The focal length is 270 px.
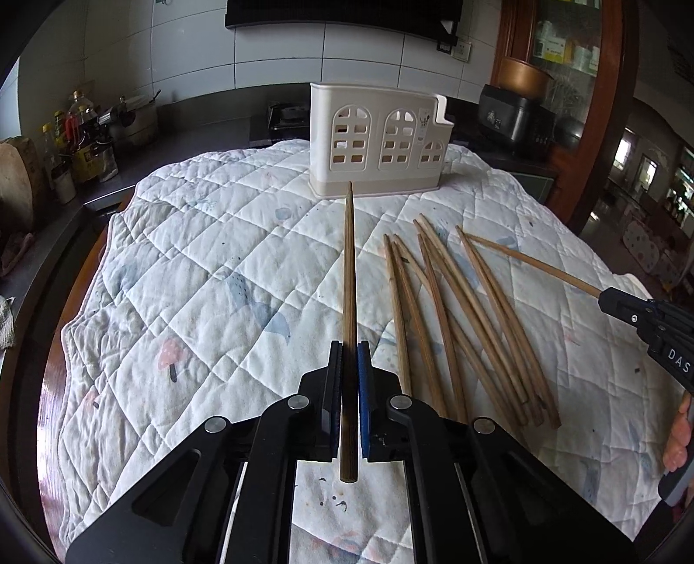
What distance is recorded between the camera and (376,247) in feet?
0.87

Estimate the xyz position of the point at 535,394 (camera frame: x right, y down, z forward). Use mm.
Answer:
(141, 85, 153)

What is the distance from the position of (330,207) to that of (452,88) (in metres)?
1.16

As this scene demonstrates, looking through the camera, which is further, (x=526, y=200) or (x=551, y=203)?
(x=551, y=203)

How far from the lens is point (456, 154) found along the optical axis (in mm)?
533

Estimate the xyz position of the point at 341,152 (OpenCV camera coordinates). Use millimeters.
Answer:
(-7, -152, 291)

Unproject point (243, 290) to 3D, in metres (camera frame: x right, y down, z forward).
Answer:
(-0.086, 0.007, 0.214)

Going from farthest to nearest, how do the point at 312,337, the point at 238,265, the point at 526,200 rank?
the point at 526,200
the point at 238,265
the point at 312,337

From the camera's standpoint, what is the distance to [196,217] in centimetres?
29.0

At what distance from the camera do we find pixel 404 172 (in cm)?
33.6

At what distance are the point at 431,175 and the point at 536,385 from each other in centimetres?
30.9

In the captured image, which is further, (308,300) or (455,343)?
(308,300)

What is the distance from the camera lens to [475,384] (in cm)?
16.6

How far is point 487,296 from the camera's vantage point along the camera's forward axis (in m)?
0.23

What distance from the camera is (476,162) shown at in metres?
0.51

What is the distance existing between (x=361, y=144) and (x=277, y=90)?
787 mm

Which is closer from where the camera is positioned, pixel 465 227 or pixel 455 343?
pixel 455 343

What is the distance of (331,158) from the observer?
0.29m

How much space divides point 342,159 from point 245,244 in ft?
0.49

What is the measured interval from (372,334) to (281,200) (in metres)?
0.21

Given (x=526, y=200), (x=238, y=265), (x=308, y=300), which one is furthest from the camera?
(x=526, y=200)

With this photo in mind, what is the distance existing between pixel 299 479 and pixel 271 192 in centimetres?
32.5

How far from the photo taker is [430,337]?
0.637ft
